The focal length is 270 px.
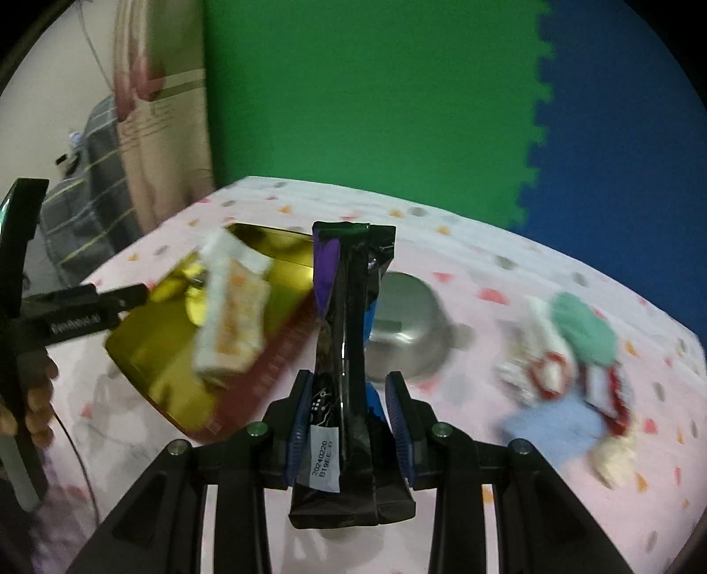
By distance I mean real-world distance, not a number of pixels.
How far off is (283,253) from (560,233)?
45.0 centimetres

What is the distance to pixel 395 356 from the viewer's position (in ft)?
0.693

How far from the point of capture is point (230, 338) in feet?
0.679

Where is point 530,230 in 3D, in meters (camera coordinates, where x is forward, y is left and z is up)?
(0.382, -0.316, 0.128)

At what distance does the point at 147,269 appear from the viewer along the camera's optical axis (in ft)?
1.180

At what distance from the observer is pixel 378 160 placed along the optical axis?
45.5cm

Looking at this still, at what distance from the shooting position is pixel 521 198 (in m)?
0.360

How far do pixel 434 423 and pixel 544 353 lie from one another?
17.2cm

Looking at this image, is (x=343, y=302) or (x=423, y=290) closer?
(x=343, y=302)

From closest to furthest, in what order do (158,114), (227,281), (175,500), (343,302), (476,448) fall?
(175,500) < (476,448) < (343,302) < (227,281) < (158,114)

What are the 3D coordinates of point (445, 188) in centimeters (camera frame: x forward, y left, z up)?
(42.3, -17.0, 20.3)

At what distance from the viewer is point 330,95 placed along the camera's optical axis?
41.1 centimetres

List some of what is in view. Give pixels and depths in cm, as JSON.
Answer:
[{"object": "counter", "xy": [460, 338], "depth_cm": 25.3}, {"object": "black-and-purple snack packet", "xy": [347, 336], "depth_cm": 10.7}]

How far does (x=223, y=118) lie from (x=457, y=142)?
0.626 metres

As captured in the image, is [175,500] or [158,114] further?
[158,114]

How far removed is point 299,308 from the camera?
0.227 metres

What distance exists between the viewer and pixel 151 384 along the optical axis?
21.9 cm

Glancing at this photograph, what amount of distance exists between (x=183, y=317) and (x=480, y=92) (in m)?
0.523
